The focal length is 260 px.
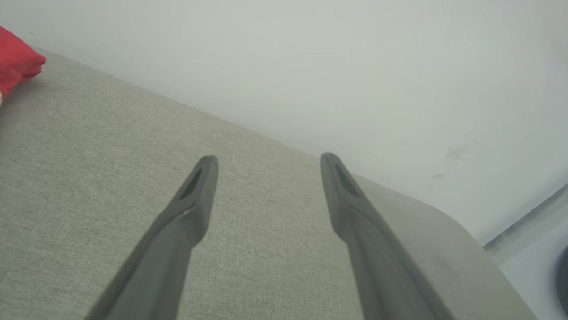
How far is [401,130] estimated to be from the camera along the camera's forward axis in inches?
28.56

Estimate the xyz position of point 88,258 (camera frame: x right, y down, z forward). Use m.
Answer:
(-0.144, 0.072, 0.189)

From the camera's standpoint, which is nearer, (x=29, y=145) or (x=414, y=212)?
(x=29, y=145)

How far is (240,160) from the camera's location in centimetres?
37.5

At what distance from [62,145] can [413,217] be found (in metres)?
0.57

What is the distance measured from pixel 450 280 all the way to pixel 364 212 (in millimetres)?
439

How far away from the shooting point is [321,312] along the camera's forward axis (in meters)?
0.25

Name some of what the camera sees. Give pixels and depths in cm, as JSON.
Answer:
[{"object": "cushion", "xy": [76, 172], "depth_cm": 23.3}]

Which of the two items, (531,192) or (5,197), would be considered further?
(531,192)

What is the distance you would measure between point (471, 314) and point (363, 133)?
457 millimetres

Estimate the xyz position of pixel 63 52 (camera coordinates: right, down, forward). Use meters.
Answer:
(-0.475, -0.231, 0.524)

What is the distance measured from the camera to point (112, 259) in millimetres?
196

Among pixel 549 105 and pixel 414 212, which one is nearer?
pixel 414 212

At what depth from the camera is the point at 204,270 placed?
226 mm

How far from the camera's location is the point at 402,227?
18.13 inches

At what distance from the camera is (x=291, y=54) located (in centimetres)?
57.4

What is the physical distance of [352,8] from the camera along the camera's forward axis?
531mm

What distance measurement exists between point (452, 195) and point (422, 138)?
0.30 m
